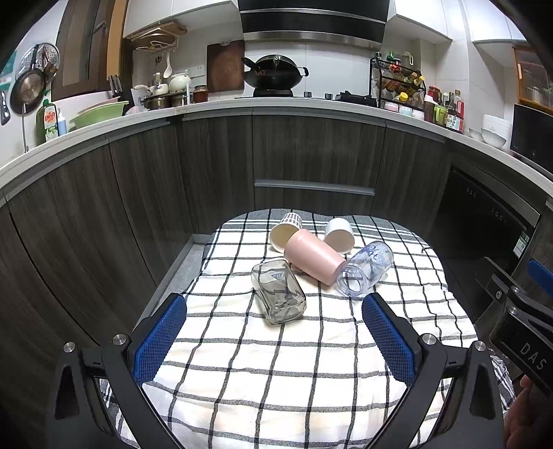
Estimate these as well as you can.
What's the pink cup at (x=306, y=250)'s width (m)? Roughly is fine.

My estimate is 0.07 m.

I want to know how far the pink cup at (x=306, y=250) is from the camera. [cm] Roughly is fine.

39 cm from the camera.

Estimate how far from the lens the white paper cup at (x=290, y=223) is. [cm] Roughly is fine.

That's 44 cm.

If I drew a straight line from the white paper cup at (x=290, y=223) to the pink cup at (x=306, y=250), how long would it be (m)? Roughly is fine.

roughly 0.08 m

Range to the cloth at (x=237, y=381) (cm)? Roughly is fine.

Somewhere near 23 cm.

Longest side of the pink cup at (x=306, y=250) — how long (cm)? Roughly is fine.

My estimate is 11 cm.

